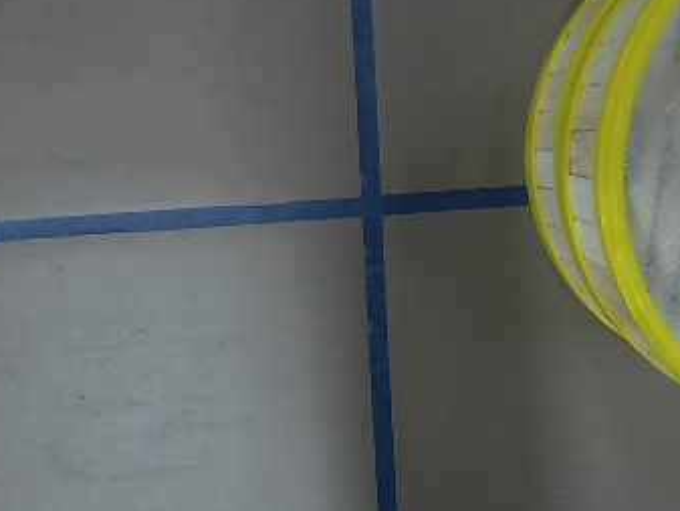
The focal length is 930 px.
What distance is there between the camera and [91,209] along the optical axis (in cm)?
45.6

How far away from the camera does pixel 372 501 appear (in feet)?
1.57

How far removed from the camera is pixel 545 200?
43.0 centimetres

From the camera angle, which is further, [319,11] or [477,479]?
[477,479]

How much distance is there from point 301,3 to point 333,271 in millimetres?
130

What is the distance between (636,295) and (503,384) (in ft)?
0.47

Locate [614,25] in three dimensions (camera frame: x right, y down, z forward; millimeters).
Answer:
(104, -87, 364)

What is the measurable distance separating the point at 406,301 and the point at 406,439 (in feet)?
0.23

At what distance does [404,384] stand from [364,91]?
5.80 inches

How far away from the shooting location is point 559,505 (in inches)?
19.11

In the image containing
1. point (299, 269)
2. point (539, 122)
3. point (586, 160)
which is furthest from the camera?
point (299, 269)

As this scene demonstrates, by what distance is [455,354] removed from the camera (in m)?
0.47

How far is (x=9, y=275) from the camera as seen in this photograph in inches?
18.01

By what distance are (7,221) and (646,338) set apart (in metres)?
0.30

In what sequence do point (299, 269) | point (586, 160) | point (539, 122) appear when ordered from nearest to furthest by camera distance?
point (586, 160) → point (539, 122) → point (299, 269)

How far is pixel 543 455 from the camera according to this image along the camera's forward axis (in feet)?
1.58

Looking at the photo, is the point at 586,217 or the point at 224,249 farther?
the point at 224,249

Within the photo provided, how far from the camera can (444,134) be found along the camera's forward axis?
1.513 feet

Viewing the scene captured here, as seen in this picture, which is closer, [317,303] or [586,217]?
[586,217]

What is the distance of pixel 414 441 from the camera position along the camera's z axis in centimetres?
47.8

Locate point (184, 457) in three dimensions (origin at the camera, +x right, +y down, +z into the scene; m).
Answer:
(-0.080, 0.104, 0.472)

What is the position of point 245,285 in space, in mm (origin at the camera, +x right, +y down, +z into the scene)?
(-47, 15, 464)

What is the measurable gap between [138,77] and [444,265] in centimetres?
17.5
